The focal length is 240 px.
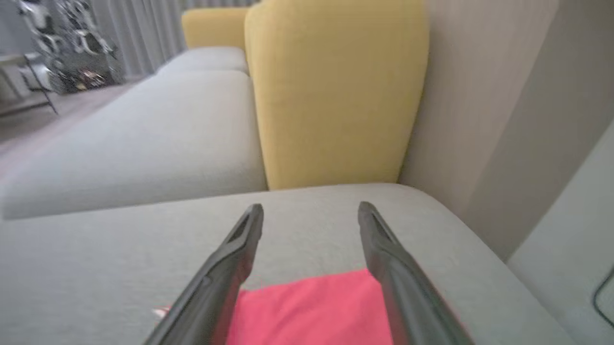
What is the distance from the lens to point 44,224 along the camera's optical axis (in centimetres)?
32.4

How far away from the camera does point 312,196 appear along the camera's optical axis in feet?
1.30

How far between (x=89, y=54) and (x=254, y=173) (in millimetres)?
3237

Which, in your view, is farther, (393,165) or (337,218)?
(393,165)

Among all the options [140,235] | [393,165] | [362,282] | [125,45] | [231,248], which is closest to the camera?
[231,248]

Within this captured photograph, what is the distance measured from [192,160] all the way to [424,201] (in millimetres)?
480

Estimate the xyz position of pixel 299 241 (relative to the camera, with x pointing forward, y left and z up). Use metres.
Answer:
(0.300, 0.010, -0.063)

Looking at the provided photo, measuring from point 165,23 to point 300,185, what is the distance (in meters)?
3.53

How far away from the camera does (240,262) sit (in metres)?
0.08

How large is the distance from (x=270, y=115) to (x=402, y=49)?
9.71 inches

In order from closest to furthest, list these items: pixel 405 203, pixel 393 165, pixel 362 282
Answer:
pixel 362 282 < pixel 405 203 < pixel 393 165

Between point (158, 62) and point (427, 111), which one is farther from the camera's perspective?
point (158, 62)

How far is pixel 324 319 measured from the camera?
18.9cm

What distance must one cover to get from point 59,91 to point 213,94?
268.3 centimetres

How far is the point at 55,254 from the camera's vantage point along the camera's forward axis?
10.73 inches

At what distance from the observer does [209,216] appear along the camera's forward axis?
13.39 inches

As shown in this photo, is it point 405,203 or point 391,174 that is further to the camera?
point 391,174

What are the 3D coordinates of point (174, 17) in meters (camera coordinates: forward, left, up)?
(2.796, 1.619, 2.127)

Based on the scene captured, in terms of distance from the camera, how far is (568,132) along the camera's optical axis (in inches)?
13.81

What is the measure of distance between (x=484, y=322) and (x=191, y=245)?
330 mm

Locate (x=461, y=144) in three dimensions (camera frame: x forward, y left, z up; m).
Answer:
(0.399, -0.264, 0.081)

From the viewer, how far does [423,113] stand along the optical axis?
1.547 feet

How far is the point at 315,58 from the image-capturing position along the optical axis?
364 mm
